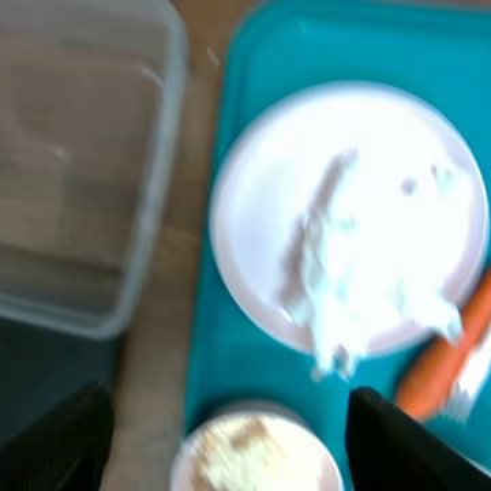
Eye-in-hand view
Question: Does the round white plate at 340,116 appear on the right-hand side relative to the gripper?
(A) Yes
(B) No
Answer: A

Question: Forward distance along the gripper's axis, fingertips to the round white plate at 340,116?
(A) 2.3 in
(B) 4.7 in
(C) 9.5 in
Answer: C

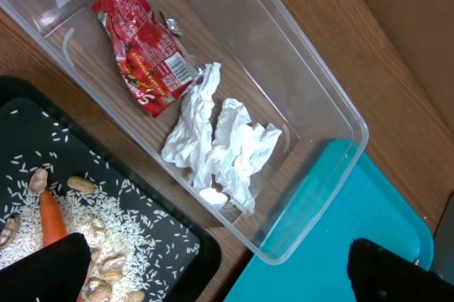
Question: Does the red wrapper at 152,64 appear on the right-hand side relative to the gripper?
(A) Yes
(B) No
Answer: B

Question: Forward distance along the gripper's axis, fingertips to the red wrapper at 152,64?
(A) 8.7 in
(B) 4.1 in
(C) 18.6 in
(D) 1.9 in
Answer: A

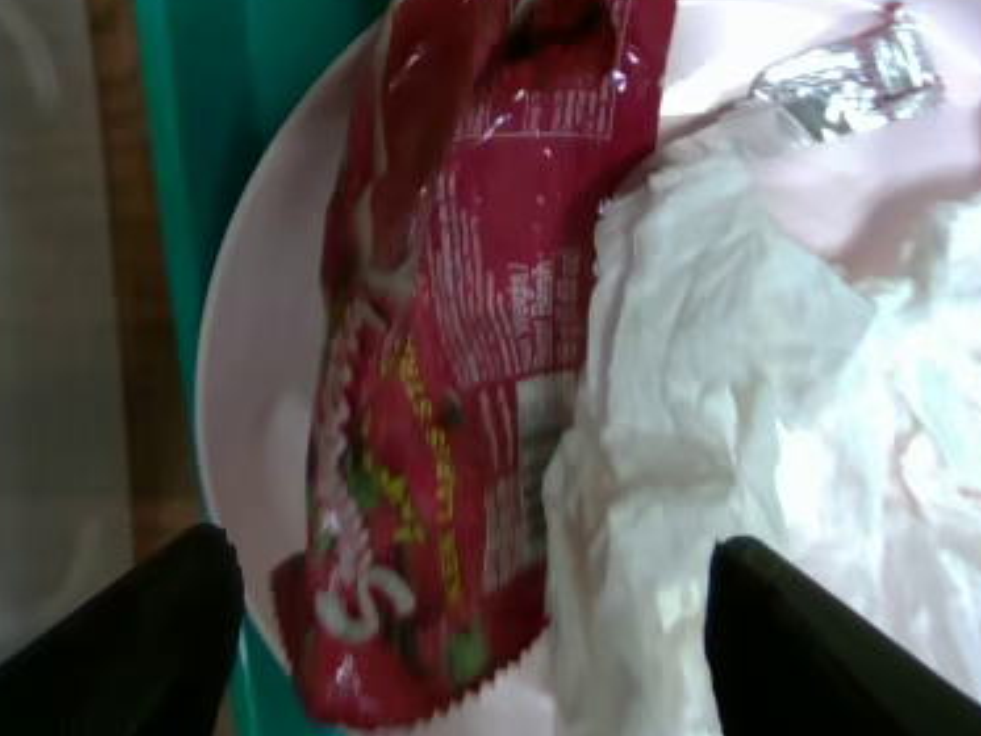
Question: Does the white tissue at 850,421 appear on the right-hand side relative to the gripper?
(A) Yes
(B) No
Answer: A

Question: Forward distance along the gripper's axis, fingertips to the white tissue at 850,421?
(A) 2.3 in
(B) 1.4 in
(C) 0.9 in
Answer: A

